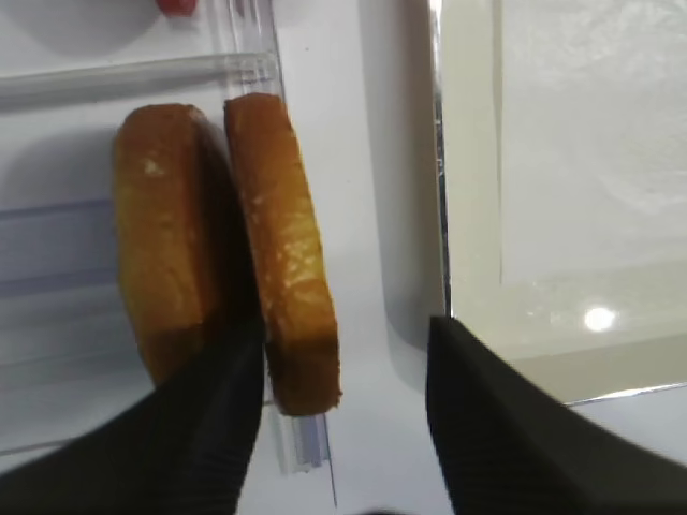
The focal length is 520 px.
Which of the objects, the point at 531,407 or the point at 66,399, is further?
the point at 66,399

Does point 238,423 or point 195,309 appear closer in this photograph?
point 238,423

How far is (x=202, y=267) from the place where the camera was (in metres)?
0.120

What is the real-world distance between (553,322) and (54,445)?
23.4cm

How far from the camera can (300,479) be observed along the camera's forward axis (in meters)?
0.258

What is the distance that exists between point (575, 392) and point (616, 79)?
0.462 feet

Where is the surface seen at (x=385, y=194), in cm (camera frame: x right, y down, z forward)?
(1.7, -1.6, 22.2)

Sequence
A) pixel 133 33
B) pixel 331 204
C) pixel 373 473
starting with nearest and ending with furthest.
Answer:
pixel 133 33 < pixel 331 204 < pixel 373 473

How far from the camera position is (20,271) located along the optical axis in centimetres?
21.2

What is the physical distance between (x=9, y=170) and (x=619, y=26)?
24.4 cm

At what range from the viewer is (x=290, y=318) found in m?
0.118

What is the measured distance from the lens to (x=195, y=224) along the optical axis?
0.401 ft

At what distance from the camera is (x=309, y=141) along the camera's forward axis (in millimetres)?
212

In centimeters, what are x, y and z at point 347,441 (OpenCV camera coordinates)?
(0.1, 10.1, 25.5)

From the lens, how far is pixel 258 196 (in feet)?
0.391

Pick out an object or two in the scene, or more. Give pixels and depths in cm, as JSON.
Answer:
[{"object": "tray", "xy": [472, 161], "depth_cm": 21.9}, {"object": "rack", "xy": [141, 81], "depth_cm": 19.8}]

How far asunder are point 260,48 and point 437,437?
0.152 meters

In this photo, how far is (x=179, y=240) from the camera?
0.117 meters
